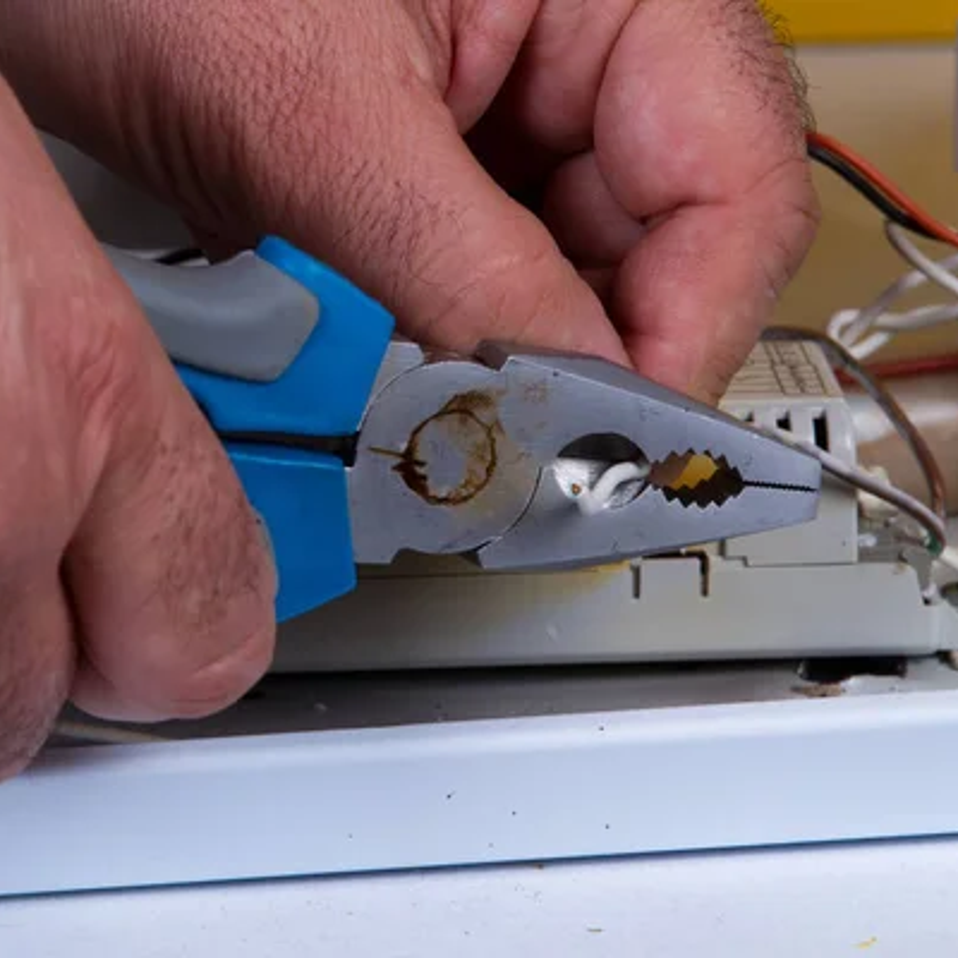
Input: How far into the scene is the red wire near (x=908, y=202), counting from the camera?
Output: Close to 41.2 cm.
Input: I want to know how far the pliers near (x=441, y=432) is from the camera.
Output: The depth is 28.9 cm.
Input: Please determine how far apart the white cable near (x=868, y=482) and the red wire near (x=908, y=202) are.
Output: About 10.3 cm apart.
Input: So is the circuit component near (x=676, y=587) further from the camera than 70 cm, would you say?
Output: No
